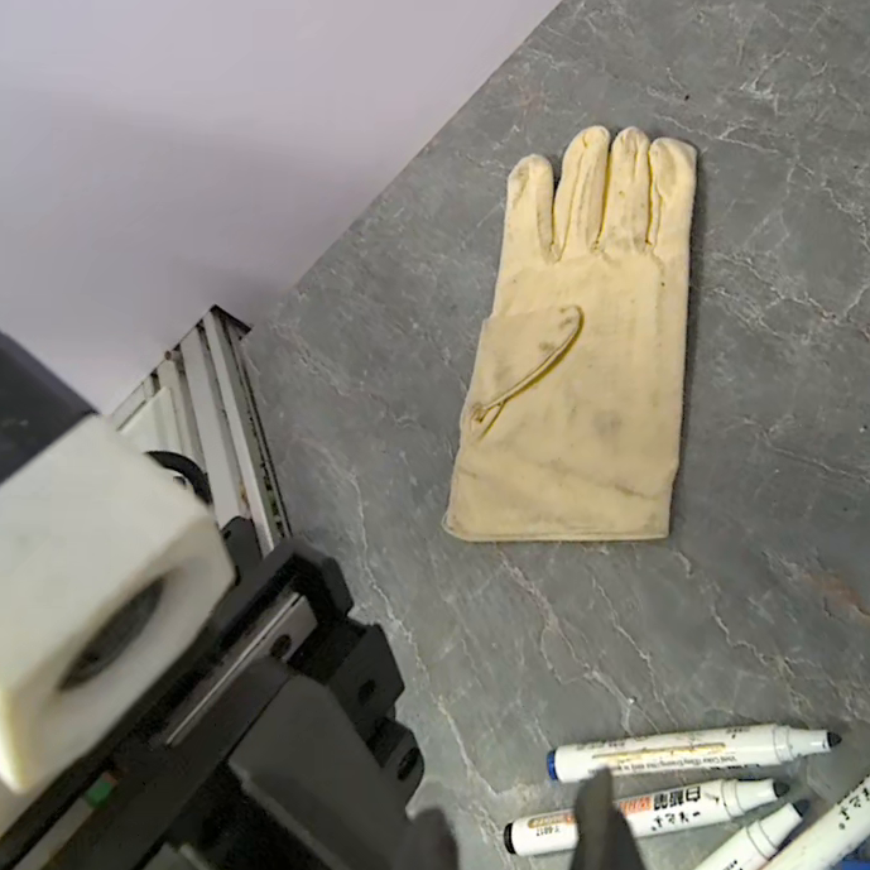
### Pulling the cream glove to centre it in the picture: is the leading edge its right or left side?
Left

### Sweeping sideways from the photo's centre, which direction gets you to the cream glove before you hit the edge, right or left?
Right

